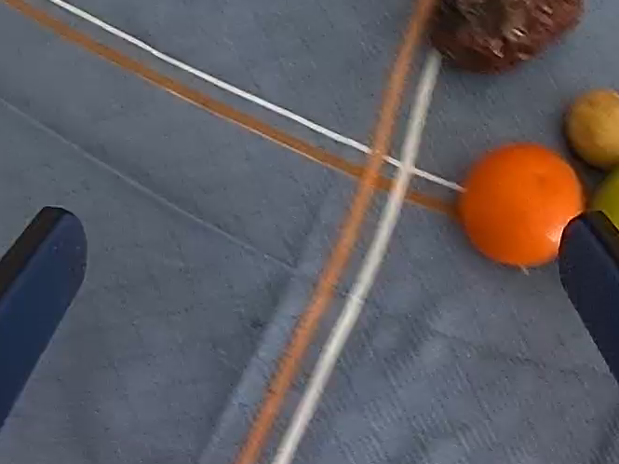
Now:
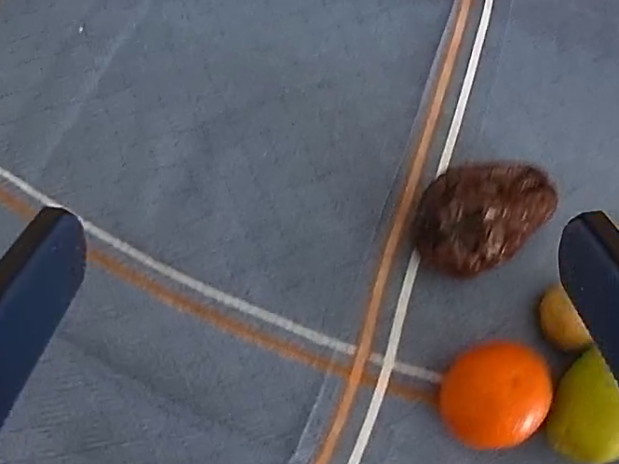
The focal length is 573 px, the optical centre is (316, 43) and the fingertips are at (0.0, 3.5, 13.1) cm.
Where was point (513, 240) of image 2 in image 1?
[536, 30]
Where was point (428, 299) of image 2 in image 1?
[449, 99]
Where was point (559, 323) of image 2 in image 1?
[591, 132]
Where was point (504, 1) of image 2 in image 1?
out of view
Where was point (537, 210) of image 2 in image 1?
[561, 7]
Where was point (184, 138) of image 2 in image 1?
out of view
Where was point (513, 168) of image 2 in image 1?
out of view
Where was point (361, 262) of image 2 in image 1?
[378, 57]
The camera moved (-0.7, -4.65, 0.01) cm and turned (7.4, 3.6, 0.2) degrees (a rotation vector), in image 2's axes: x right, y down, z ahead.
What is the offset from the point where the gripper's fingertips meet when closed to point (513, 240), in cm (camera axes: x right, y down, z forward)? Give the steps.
In image 1: (536, 30)
Lens distortion: too large to triangulate
Estimated depth ≈ 17.1 cm
Right of the camera ≈ 6.4 cm
Down from the camera ≈ 6.4 cm
Offset = (right, down, depth) − fingertips = (6.4, 6.4, 17.1) − (0.0, 3.5, 13.1) = (6.4, 2.9, 4.0) cm
If I closed now, would that point be between the fingertips? no
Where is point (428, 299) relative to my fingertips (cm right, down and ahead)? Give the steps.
In image 1: (449, 99)
Lens distortion: too large to triangulate
Estimated depth ≈ 18.2 cm
Right of the camera ≈ 3.9 cm
Down from the camera ≈ 8.9 cm
Offset = (right, down, depth) − fingertips = (3.9, 8.9, 18.2) − (0.0, 3.5, 13.1) = (3.9, 5.4, 5.1) cm
If I closed now, would that point be between the fingertips? no
